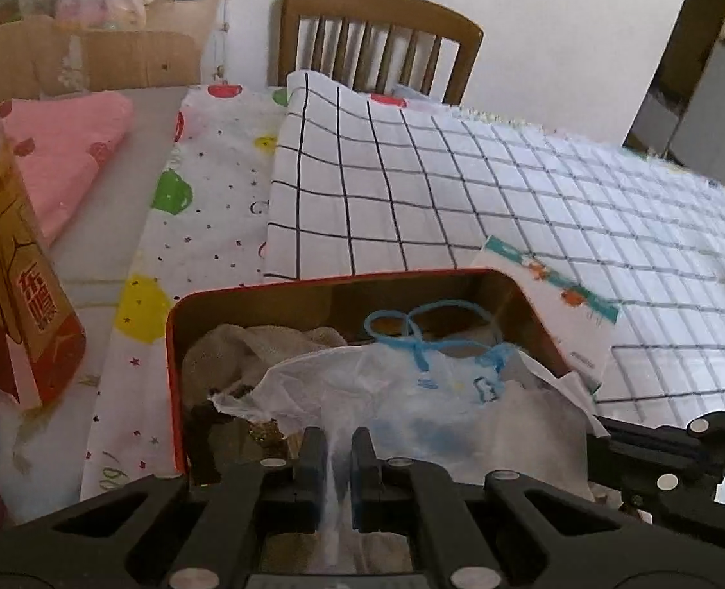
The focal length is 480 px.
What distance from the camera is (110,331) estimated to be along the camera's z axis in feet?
0.845

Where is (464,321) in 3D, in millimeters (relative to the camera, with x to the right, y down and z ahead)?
(60, 16, 278)

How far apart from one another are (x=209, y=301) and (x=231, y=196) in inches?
6.75

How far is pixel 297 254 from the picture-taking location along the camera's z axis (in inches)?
12.72

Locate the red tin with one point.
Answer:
(178, 359)

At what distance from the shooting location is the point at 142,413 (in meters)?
0.225

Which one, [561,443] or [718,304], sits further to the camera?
[718,304]

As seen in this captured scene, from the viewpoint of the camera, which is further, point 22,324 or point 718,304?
point 718,304

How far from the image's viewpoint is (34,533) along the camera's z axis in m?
0.058

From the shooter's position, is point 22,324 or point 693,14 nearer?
point 22,324

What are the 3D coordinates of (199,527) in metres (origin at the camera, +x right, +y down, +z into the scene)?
(-0.026, 0.038, 0.068)

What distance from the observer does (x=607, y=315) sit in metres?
0.314

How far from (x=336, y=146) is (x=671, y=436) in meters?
0.368

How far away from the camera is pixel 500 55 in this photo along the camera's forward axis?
1.143 meters

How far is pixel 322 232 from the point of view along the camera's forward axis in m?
0.346

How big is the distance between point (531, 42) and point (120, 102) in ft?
3.695

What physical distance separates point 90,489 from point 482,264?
0.905 feet

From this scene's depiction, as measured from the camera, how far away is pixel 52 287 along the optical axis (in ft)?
0.640
